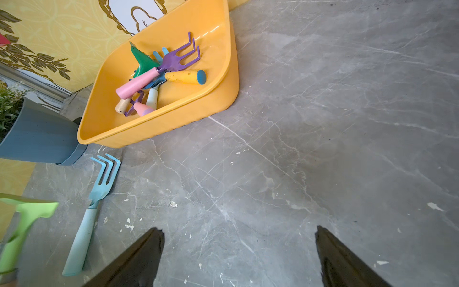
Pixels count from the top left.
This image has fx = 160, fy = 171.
<question>TCP to the pale blue handle at (79, 250), side/vertical/depth components (cm)?</question>
<answer>Left by 29.1 cm, down by 21.4 cm, forward by 12.3 cm</answer>
